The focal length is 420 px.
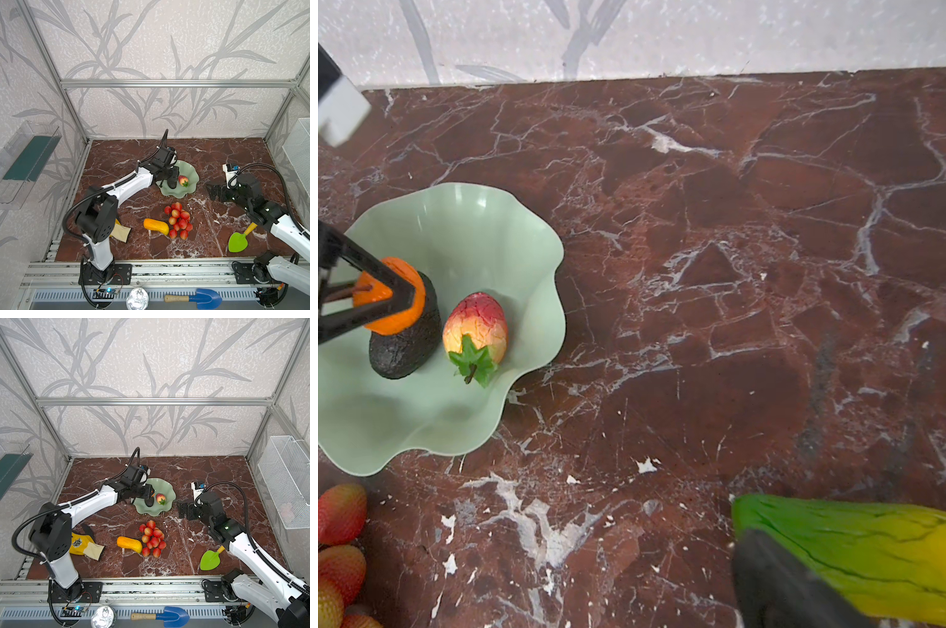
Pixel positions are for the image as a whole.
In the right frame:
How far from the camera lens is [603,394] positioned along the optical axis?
1.047 ft

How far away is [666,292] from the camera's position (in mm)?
360

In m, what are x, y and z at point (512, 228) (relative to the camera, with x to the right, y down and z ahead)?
(-0.098, -0.065, 0.331)

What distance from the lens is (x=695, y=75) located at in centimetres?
49.0

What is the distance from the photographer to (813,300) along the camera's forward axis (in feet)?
1.167

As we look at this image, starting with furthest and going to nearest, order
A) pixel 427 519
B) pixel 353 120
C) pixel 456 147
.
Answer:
pixel 456 147 → pixel 427 519 → pixel 353 120

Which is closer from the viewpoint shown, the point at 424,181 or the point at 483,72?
the point at 424,181

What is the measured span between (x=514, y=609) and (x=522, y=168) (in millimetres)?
367

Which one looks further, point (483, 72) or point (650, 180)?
point (483, 72)

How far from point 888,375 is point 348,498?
36.1 cm

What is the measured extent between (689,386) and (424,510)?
0.205m

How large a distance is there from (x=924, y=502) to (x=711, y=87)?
0.379 metres

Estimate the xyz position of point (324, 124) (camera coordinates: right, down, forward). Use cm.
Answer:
(-15.6, -9.2, 18.6)

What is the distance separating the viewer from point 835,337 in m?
0.341

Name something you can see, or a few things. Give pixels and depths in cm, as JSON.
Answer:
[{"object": "green-and-yellow ridged fruit", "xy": [891, 558], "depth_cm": 23.7}]

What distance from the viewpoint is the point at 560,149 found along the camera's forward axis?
0.448 m

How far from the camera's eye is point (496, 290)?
35.3cm

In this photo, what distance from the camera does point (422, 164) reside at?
1.473 ft
